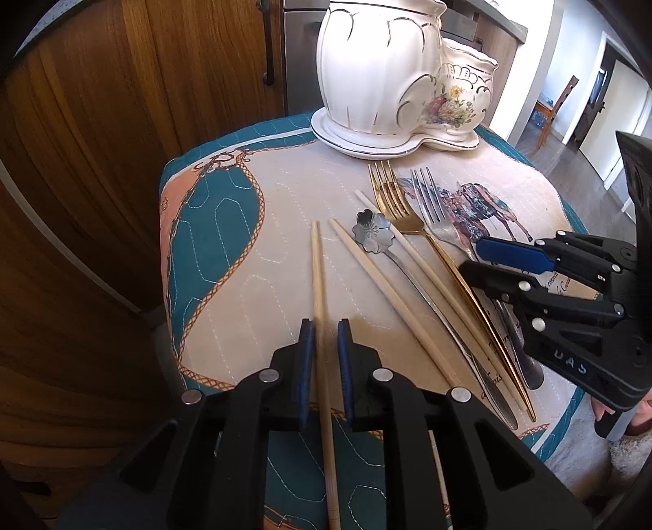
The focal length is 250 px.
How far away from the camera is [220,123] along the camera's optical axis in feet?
1.061

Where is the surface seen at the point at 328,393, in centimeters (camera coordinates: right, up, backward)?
(0.3, -6.1, -11.2)

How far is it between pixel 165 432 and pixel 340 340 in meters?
0.077

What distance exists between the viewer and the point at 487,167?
0.708 ft

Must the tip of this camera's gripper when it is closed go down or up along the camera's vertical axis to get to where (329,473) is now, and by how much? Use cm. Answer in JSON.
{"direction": "down", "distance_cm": 6.2}

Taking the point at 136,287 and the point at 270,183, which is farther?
the point at 136,287

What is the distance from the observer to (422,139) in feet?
0.631

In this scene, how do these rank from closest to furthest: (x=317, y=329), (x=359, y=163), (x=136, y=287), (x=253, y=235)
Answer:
(x=317, y=329), (x=253, y=235), (x=359, y=163), (x=136, y=287)

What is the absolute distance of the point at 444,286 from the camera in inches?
5.59

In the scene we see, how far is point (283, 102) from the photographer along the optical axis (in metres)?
0.356

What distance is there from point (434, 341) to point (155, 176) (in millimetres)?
426

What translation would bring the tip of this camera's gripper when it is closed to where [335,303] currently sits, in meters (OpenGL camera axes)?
(0.007, 0.015, -0.006)

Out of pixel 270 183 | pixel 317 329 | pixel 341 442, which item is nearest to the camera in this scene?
pixel 341 442

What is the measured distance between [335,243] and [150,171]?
34.4 cm

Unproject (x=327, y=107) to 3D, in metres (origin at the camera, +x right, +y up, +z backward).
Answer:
(0.004, 0.128, -0.172)

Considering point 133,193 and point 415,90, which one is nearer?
point 415,90

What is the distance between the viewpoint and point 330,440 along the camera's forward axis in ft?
0.324

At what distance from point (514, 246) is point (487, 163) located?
15.0cm

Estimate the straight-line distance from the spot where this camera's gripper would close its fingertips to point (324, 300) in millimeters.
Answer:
18

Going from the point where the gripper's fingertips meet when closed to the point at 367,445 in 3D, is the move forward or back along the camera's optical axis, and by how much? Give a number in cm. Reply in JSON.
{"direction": "back", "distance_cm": 3.3}

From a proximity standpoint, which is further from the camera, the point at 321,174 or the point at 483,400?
the point at 321,174

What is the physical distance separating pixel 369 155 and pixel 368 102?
0.149ft

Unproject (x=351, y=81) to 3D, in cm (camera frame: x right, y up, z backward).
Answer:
(1.9, 12.3, -13.2)

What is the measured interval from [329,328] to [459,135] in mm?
213

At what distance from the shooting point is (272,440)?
9.7 cm

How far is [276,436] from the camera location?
0.322 feet

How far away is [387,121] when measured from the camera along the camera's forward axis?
157 millimetres
